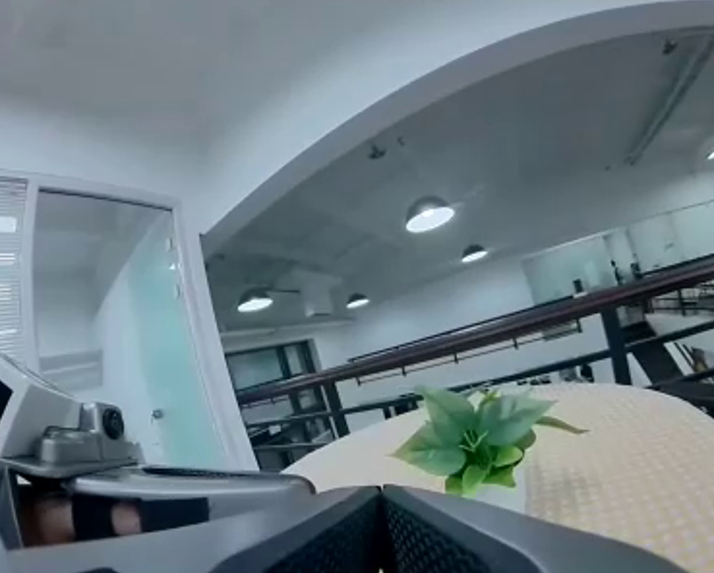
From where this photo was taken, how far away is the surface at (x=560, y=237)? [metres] 5.072 metres
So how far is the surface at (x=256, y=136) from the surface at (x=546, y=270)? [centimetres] 582.5 centimetres
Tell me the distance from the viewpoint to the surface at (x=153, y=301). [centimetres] 176.0 centimetres
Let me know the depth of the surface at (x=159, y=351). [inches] 67.3 inches
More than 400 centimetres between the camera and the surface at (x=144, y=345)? nope
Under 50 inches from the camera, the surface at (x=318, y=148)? nope
